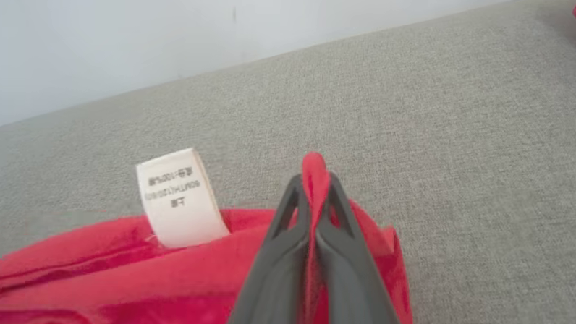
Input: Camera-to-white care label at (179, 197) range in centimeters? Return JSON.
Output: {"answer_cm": 12.4}
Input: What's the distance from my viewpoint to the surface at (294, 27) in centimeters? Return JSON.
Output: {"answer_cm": 49.2}
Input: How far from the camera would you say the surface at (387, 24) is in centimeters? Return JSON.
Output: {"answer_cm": 46.9}
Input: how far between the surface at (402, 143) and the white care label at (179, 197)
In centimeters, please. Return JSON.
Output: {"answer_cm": 12.5}
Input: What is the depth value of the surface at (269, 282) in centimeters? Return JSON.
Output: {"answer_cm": 7.1}
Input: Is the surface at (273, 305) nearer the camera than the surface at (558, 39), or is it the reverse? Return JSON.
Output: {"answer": "surface at (273, 305)"}
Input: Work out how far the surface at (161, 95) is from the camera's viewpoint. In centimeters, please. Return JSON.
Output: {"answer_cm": 35.2}
